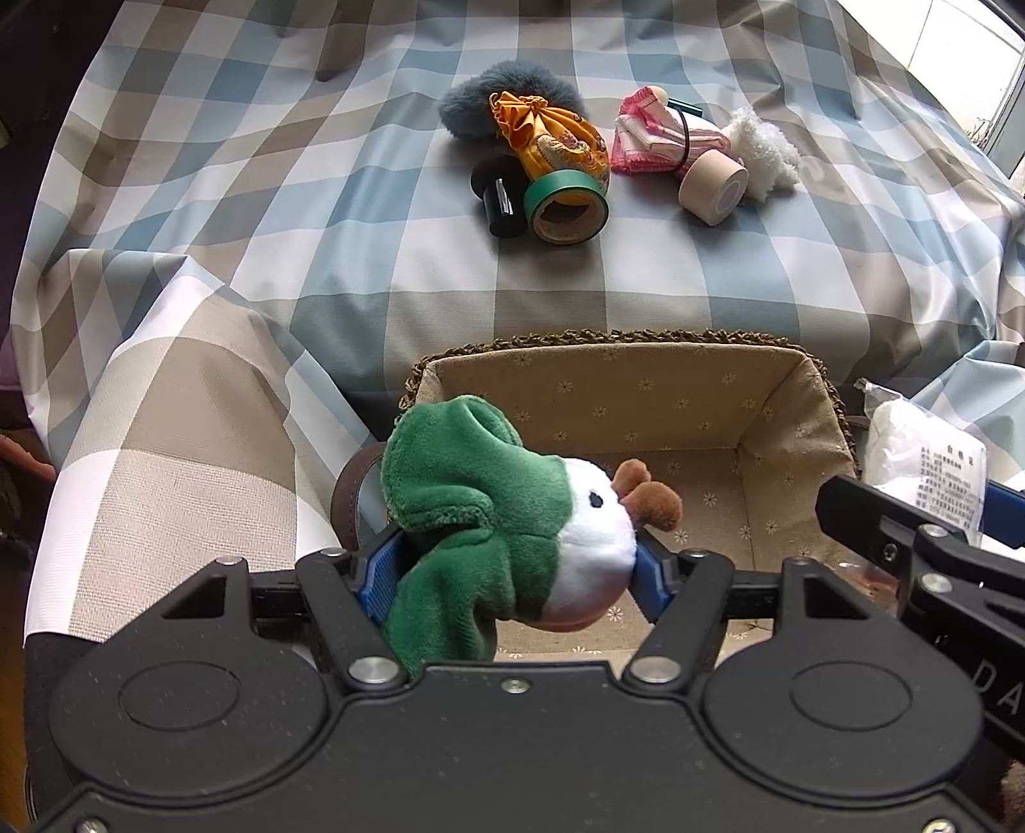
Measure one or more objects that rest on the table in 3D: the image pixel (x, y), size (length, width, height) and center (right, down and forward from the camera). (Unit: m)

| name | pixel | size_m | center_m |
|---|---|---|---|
| green tape roll | [567, 207] | [0.048, 0.017, 0.047] | [0.031, -0.119, 0.261] |

